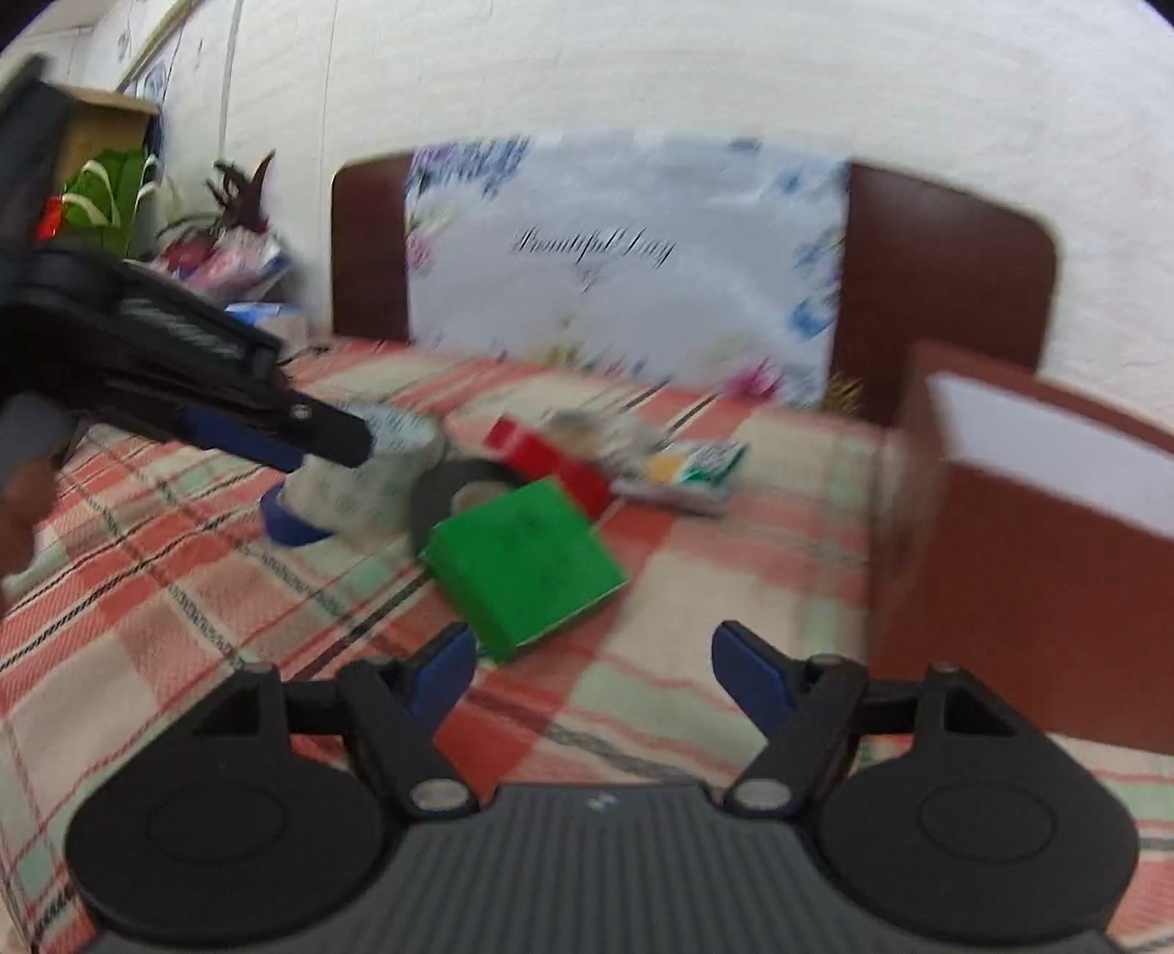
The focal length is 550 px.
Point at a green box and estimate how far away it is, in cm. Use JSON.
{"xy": [519, 561], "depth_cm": 20.9}
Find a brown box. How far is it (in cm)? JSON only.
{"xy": [1025, 528], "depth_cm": 12.7}
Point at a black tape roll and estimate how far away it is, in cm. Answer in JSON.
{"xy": [438, 492], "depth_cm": 24.9}
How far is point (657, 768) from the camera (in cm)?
16.3
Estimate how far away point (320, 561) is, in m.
0.244
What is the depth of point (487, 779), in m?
0.155
